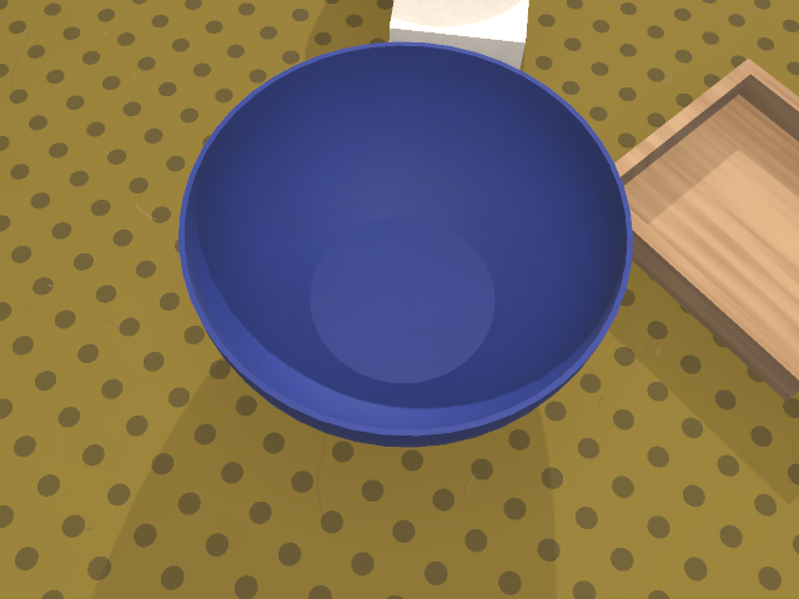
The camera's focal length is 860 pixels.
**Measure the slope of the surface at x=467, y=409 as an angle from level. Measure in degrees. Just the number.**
47

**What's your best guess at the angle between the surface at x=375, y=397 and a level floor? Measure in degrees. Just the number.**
37

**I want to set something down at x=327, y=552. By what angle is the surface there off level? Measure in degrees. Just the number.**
0

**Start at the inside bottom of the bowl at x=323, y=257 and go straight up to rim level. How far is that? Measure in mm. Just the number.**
55

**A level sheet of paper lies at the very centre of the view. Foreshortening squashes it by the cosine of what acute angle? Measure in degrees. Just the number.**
25

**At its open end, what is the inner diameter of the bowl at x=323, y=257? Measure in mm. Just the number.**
131

